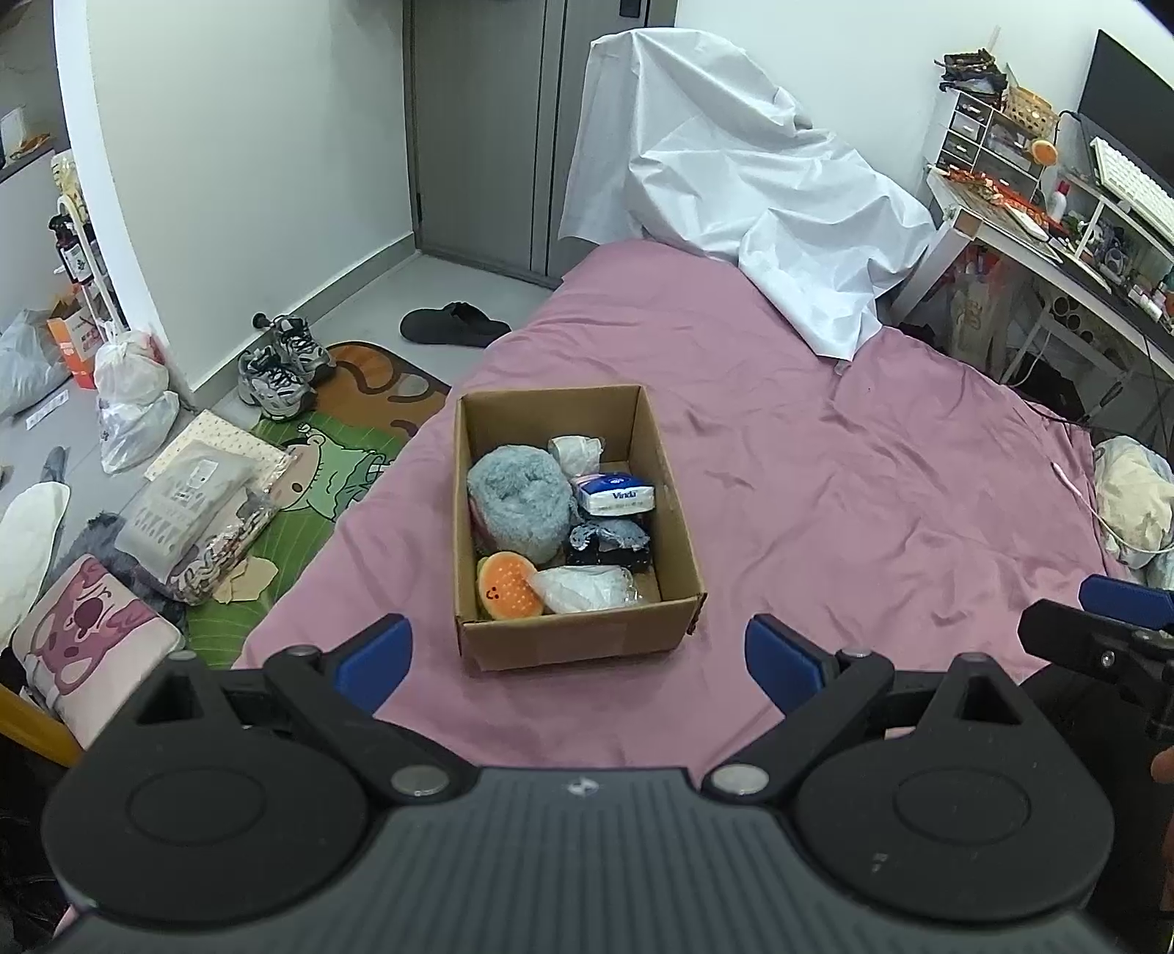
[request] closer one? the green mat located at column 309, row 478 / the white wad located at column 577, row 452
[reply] The white wad is nearer.
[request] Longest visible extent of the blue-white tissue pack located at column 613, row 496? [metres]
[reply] About 0.059 m, I think.
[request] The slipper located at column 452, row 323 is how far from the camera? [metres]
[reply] Estimated at 1.300 m.
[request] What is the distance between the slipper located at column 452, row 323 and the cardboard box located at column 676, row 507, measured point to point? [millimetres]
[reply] About 1093 mm apart.
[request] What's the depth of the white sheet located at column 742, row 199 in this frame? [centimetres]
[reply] The depth is 80.8 cm.
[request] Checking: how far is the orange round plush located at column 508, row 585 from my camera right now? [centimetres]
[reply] Approximately 38.7 cm.
